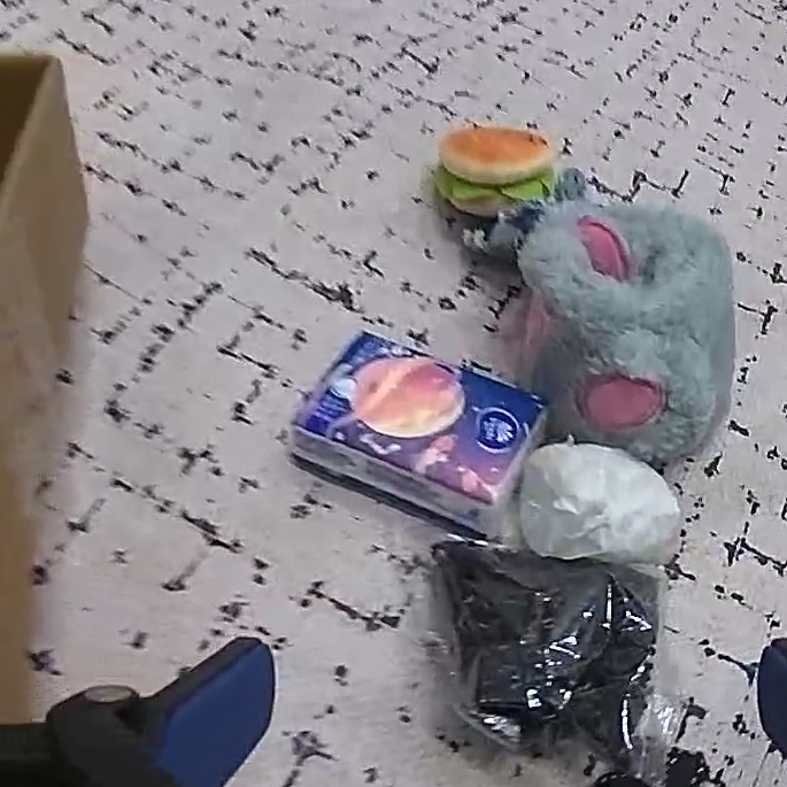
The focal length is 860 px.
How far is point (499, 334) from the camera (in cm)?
31.9
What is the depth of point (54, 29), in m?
0.342
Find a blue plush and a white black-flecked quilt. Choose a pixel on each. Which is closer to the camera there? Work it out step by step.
Blue plush: at (627, 309), depth ≈ 25.6 cm
White black-flecked quilt: at (270, 18), depth ≈ 38.9 cm
Compare the depths: 25.6 < 38.9
Closer to the camera: blue plush
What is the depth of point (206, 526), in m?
0.250
